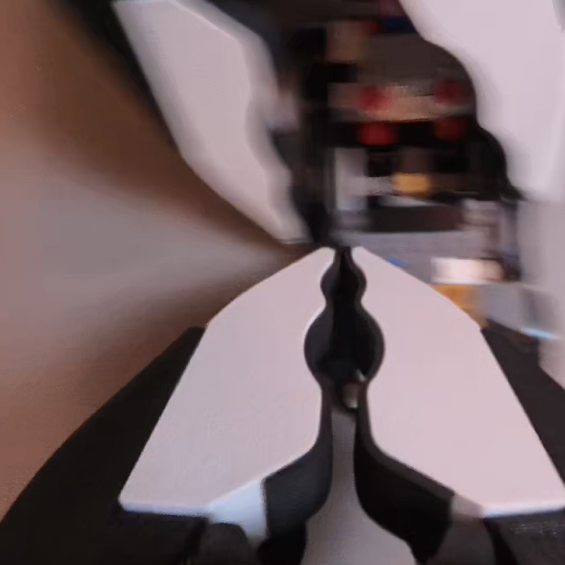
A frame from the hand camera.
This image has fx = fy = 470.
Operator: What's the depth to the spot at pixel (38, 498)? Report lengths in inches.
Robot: That's 2.8 inches.
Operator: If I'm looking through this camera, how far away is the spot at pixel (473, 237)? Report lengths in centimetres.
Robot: Depth: 13.8 centimetres.
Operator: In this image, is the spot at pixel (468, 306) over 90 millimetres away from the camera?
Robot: Yes.
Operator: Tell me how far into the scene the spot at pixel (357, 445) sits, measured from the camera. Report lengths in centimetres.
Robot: The camera is 7.8 centimetres from the spot at pixel (357, 445).
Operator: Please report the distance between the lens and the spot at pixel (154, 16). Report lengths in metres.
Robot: Estimated at 0.109 metres.
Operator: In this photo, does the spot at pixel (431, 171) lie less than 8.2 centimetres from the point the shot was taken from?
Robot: No.
